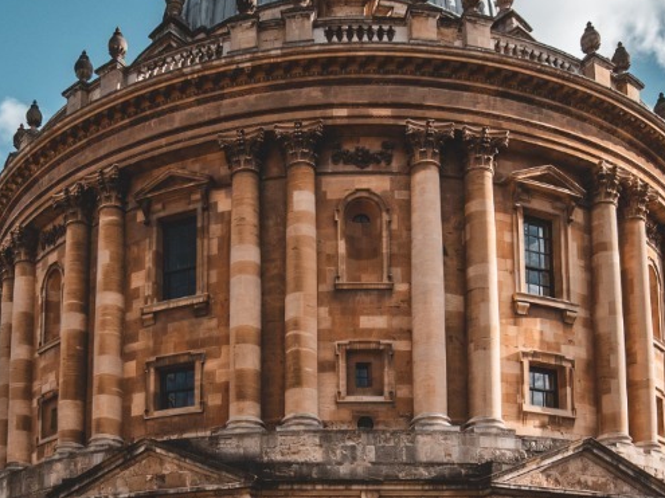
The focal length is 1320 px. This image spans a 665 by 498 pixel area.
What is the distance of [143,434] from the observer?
1344 inches

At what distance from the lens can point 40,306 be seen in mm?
40760

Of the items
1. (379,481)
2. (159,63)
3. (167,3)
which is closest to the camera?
(379,481)

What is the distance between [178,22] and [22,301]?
1147cm

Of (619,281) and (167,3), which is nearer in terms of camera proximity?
(619,281)

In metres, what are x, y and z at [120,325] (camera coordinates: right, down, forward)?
(-5.74, 2.07, 35.37)

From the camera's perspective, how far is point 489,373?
32.3 metres

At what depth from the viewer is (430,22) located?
3490 cm

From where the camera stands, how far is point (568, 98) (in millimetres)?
35665

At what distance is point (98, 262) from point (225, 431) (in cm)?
694

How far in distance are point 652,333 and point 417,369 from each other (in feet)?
29.0

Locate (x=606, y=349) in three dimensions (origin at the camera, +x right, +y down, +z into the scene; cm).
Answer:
(711, 262, 3513)

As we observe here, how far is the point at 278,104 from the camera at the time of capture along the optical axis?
112 ft

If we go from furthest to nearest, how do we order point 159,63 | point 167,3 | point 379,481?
point 167,3 → point 159,63 → point 379,481

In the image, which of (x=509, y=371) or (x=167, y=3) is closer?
(x=509, y=371)

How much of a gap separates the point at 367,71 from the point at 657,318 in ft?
41.3

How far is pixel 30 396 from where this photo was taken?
39921 mm

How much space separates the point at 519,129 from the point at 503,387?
680 centimetres

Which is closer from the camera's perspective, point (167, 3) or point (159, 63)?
point (159, 63)

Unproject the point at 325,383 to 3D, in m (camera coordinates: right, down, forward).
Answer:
(-0.17, 3.30, 32.53)

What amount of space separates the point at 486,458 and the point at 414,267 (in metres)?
4.99

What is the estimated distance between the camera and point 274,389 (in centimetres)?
3271

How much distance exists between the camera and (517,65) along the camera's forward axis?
34211 millimetres
